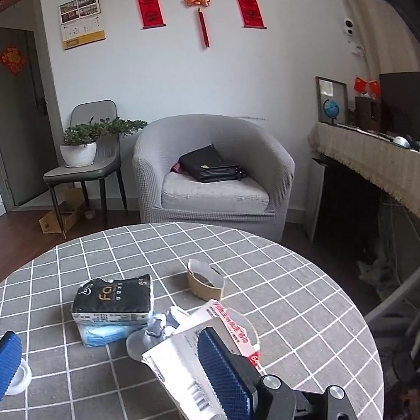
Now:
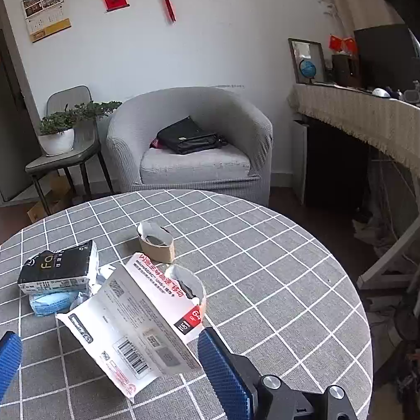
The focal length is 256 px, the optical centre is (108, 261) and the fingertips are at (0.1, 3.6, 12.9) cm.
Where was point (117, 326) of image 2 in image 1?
[188, 368]
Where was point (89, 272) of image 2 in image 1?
[151, 309]
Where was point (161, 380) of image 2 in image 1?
[219, 417]
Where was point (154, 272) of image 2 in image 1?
[225, 319]
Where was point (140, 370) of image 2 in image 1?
[202, 408]
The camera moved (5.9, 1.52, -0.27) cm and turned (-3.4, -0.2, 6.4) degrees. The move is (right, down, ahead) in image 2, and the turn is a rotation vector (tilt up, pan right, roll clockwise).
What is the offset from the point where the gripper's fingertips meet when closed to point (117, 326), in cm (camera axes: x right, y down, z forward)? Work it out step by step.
In image 1: (188, 368)
Lens distortion: too large to triangulate
Depth ≈ 17.0 cm
Right of the camera = (x - centre x) · depth / focal length = (117 - 108) · 17.0 / 256 = 0.6 cm
Down from the camera = (y - centre y) · depth / focal length = (326 - 261) · 17.0 / 256 = 4.3 cm
Offset = (right, down, depth) - fingertips = (0.6, 4.3, 17.0) - (0.1, 3.6, 12.9) = (0.5, 0.7, 4.1) cm
If I closed now, would that point be between the fingertips? no
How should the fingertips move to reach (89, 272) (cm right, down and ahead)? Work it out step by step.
In image 1: (151, 309)
Lens distortion: small
Without the rotation = (151, 309) rotated by (3.4, 0.2, -6.4) degrees = (156, 288)
Shift in x = 156 - 89 = 67 px
Pixels from centre = 156 - 108 = 48 px
Depth = (focal length · move right - pixels from centre · move ahead) / shift = (256 · 5.9 - 48 · (-0.27)) / 67 = (1510.4 - (-12.96)) / 67 = 1523.36 / 67 = 22.7 cm
Right of the camera = (x - centre x) · depth / focal length = (89 - 108) · 22.7 / 256 = -1.7 cm
Down from the camera = (y - centre y) · depth / focal length = (272 - 261) · 22.7 / 256 = 1.0 cm
Offset = (right, down, depth) - fingertips = (-1.7, 1.0, 22.7) - (0.1, 3.6, 12.9) = (-1.8, -2.6, 9.8) cm
If I closed now, would that point be between the fingertips? no
